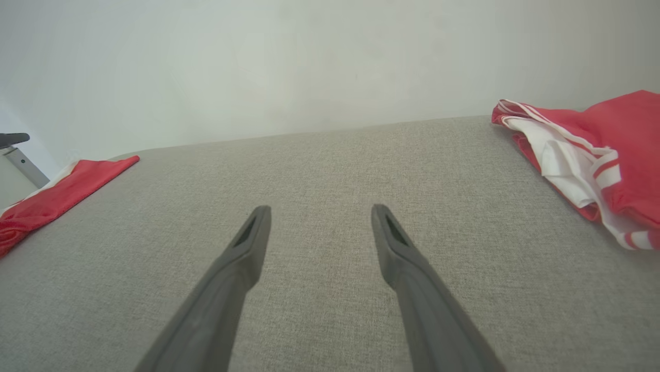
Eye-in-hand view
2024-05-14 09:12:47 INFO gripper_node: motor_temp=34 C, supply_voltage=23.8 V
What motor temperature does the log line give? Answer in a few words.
34 C

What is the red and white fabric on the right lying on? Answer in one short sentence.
The red and white fabric is lying on the grey surface.

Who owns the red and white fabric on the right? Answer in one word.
Unknown

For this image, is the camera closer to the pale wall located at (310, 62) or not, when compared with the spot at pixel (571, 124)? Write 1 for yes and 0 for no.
0

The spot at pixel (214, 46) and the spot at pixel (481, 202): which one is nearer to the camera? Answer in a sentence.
Of the spot at pixel (481, 202) and the spot at pixel (214, 46), the one nearer the lens is the spot at pixel (481, 202).

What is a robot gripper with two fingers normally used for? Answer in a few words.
Grasping and holding objects

